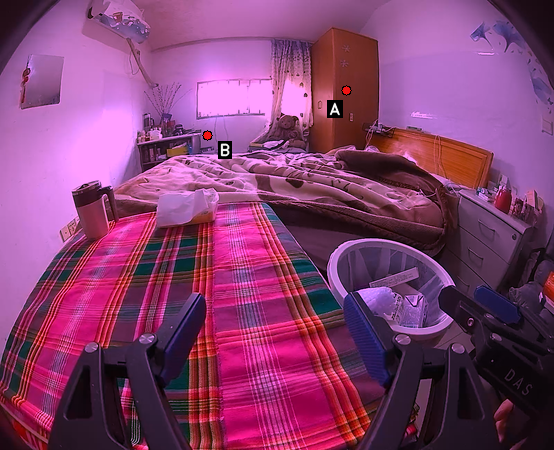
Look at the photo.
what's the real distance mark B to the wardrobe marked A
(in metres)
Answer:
1.769
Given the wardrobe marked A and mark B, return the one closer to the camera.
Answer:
wardrobe marked A
